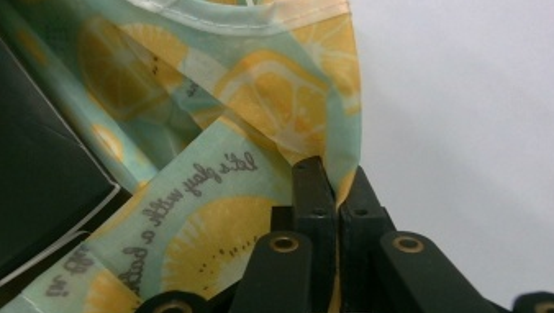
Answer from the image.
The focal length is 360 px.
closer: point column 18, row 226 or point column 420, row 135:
point column 18, row 226
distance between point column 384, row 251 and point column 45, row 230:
8cm
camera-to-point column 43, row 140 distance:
9cm
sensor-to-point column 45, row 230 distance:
9cm
